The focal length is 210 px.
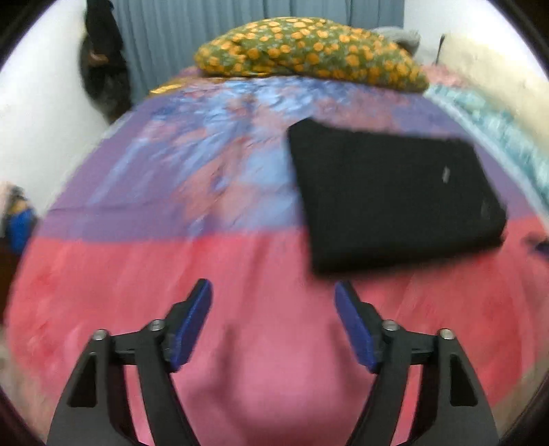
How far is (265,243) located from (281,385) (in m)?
0.12

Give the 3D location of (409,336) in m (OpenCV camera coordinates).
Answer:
(0.055, 0.044, 0.062)

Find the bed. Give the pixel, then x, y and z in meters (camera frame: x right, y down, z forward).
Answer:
(172, 268), at (-0.094, 0.040, 0.181)

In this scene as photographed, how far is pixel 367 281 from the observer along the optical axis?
16.2 cm

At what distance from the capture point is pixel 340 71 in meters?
0.57

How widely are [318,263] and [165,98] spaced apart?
2.373 feet

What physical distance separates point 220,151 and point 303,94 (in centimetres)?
34.1

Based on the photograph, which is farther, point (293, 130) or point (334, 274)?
point (293, 130)

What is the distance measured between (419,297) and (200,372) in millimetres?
192

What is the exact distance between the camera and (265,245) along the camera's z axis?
0.631ft

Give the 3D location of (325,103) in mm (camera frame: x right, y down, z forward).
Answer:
(131, -296, 433)

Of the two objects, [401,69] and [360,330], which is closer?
[360,330]

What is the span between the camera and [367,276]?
165mm

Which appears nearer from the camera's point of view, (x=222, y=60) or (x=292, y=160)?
(x=292, y=160)

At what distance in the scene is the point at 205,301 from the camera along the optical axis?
0.327 feet

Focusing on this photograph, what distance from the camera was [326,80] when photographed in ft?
1.98

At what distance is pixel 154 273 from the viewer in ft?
0.58

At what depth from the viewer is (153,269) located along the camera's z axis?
180 millimetres
